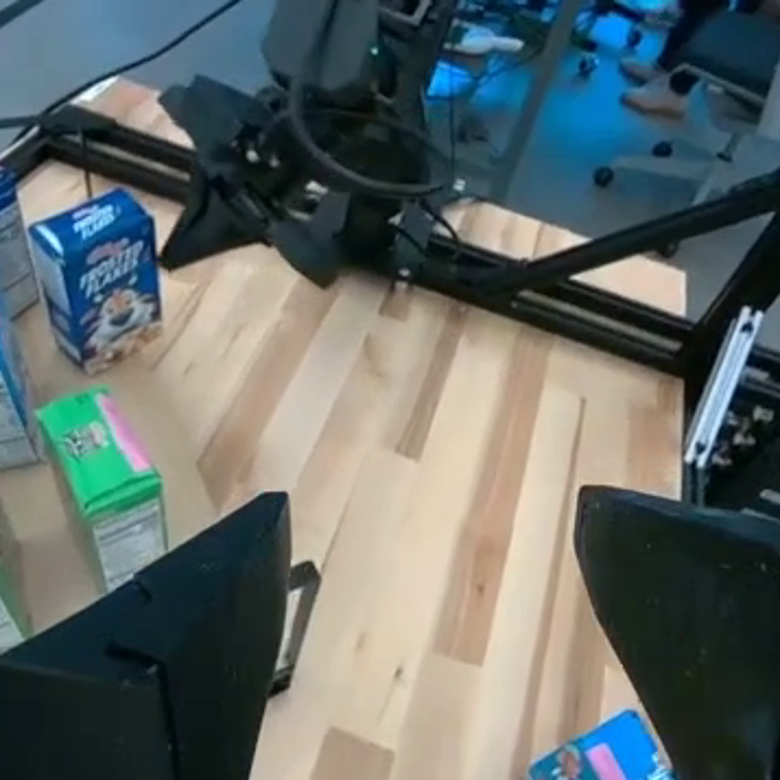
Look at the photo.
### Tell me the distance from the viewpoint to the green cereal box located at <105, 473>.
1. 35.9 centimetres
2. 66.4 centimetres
1. 35.9 centimetres

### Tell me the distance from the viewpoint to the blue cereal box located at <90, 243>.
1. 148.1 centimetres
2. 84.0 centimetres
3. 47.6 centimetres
3. 47.6 centimetres

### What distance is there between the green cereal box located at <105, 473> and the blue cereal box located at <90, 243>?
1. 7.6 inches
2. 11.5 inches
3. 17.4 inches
1. 7.6 inches

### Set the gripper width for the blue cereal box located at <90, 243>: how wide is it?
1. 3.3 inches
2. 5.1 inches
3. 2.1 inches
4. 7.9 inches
1. 3.3 inches

